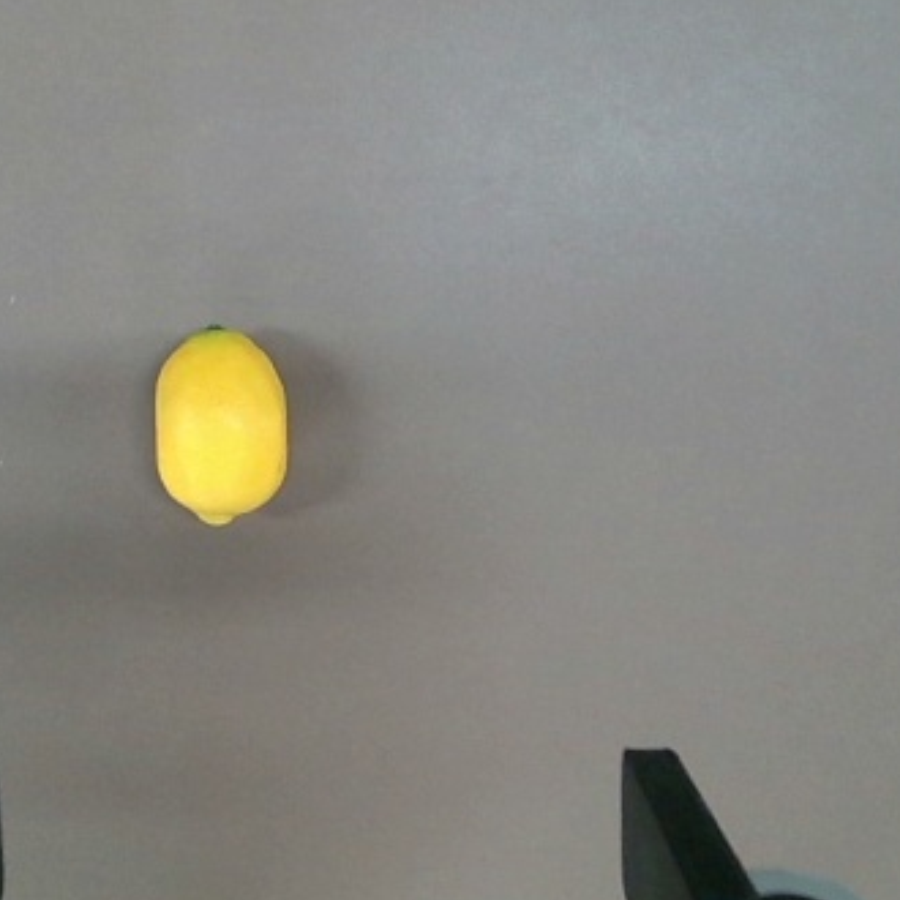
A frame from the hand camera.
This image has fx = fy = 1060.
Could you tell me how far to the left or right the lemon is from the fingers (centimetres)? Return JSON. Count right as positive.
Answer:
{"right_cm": -5.7}
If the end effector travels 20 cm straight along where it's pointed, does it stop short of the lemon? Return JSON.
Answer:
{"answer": true}
